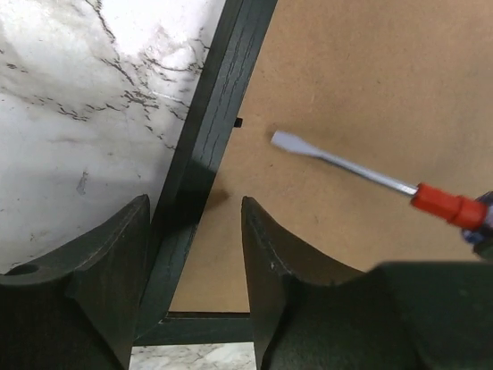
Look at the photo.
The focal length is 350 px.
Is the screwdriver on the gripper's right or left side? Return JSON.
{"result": "right"}
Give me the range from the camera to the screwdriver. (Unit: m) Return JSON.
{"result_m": 0.127}
